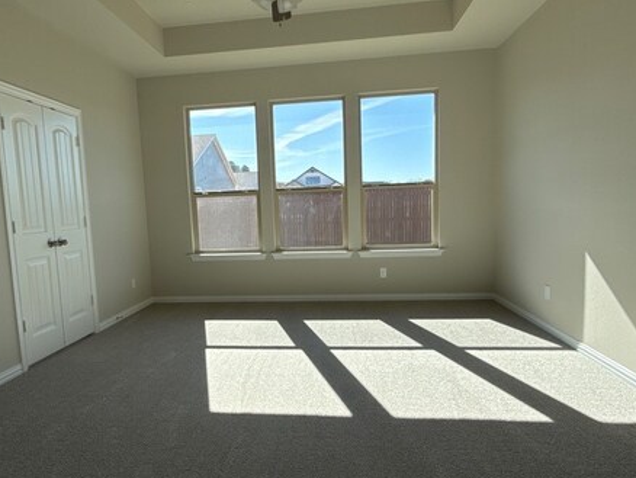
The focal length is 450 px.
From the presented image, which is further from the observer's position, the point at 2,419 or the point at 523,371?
the point at 523,371

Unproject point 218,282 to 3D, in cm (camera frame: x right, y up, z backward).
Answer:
(-121, -53, -531)

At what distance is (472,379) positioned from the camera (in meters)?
2.96

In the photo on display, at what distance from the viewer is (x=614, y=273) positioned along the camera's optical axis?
118 inches

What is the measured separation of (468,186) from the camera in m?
5.09

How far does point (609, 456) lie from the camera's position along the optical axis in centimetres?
212

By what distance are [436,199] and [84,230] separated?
367 cm

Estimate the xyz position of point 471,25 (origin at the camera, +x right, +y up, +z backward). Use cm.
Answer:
(134, 190, -423)

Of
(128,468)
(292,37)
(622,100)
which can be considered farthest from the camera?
(292,37)

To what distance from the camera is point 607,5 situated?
300 centimetres

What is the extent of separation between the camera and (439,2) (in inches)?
169

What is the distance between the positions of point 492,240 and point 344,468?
3.72 m

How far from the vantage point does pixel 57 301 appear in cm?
362

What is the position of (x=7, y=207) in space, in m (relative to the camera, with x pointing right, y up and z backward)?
(-2.24, 0.23, -3.08)

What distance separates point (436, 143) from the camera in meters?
5.12

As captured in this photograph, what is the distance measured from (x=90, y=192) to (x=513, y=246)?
4.13 m

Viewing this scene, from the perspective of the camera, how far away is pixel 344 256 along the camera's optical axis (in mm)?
5176

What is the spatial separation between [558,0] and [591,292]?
2152mm

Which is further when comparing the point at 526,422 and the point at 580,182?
the point at 580,182

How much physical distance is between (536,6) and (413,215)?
2215 mm

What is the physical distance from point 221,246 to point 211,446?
3.40m

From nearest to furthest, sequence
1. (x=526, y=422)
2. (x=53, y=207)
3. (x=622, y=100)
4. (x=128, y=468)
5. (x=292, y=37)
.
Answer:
(x=128, y=468)
(x=526, y=422)
(x=622, y=100)
(x=53, y=207)
(x=292, y=37)

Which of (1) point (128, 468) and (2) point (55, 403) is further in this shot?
(2) point (55, 403)
